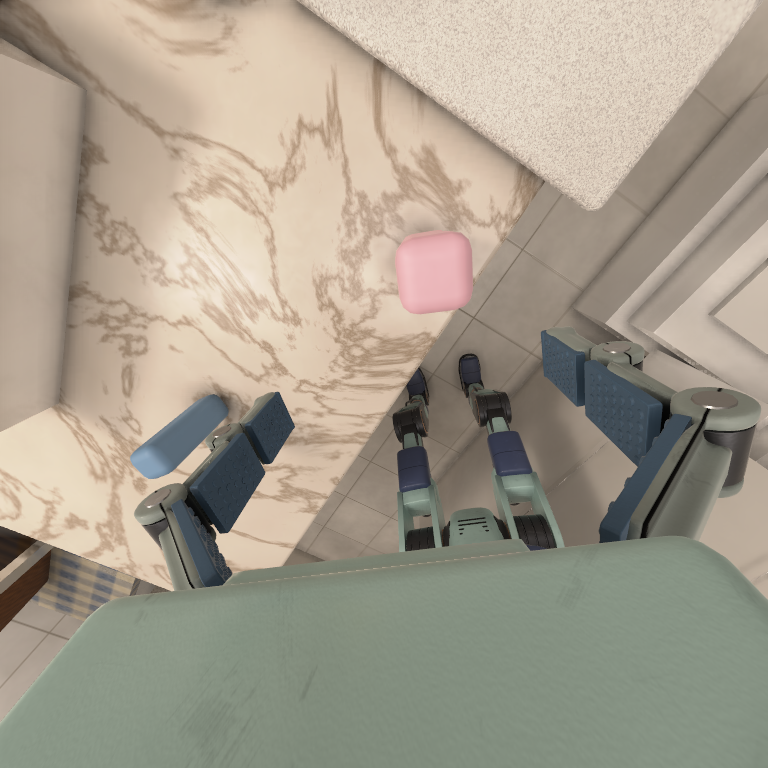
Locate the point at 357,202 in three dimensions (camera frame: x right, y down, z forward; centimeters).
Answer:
(-3.5, -24.0, 42.1)

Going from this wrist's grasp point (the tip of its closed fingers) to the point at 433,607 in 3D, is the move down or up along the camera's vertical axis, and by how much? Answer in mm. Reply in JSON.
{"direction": "down", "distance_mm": 28}

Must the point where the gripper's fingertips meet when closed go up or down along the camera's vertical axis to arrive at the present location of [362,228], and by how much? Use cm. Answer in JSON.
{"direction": "up", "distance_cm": 21.2}

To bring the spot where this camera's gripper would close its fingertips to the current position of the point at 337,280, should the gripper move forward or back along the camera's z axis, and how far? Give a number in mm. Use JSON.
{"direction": "forward", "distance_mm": 297}

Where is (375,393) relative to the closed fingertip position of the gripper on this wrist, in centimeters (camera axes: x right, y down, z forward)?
(-2.6, 1.7, 37.5)

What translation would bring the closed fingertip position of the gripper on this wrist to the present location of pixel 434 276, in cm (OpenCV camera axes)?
(3.0, -8.9, 9.5)

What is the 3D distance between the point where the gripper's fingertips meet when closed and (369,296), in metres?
0.332

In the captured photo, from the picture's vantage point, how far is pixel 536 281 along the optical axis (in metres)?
1.238

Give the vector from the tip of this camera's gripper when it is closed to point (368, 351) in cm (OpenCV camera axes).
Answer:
(-3.7, -5.2, 34.2)

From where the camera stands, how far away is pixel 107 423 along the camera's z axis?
0.620 metres

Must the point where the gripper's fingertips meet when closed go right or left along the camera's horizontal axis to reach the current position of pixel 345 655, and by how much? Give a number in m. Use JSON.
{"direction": "left", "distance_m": 0.016}

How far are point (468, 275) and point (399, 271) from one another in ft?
0.191

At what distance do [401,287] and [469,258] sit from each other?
61 millimetres

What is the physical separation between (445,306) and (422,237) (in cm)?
6.0

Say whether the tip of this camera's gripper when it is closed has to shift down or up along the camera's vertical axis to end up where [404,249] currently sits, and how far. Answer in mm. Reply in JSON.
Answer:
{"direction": "up", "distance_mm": 111}

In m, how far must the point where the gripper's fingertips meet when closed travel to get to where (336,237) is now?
0.348

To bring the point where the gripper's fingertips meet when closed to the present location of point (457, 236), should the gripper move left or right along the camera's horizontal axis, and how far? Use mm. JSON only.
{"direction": "right", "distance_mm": 48}

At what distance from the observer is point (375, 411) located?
0.561 meters

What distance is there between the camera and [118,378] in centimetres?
57.2

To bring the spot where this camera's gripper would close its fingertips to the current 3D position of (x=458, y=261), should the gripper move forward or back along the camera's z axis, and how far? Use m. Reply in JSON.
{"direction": "forward", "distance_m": 0.089}
